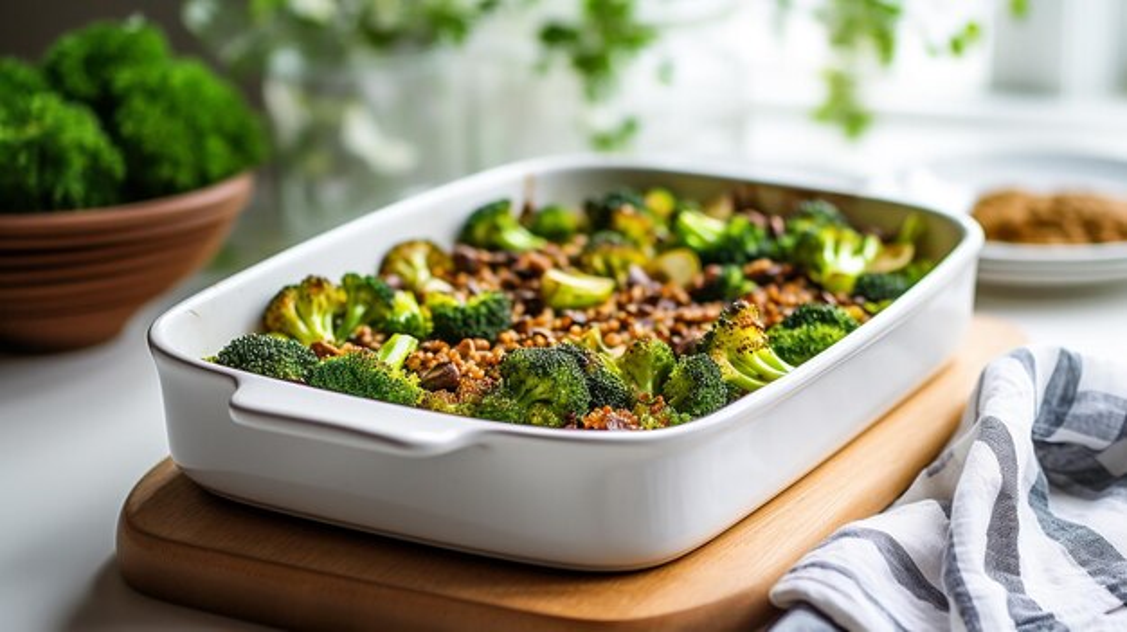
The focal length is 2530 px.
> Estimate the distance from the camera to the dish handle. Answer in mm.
930
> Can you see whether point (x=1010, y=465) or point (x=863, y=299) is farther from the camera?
point (x=863, y=299)
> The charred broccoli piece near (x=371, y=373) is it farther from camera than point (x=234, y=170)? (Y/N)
N
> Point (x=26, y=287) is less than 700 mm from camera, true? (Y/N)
N
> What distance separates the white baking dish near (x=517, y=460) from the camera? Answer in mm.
936
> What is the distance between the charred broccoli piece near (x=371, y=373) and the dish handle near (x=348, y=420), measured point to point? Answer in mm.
83
